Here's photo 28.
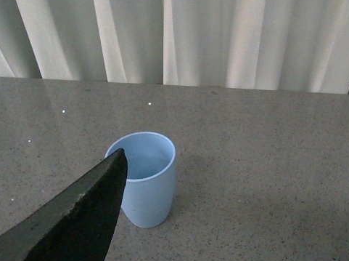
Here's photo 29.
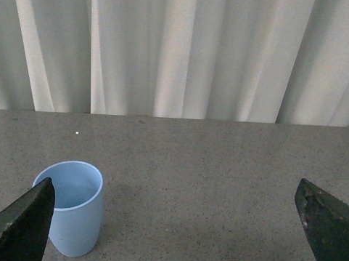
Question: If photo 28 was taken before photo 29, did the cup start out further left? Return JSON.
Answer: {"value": "no"}

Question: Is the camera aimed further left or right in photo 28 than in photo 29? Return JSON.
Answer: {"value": "left"}

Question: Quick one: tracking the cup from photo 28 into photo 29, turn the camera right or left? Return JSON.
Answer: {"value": "left"}

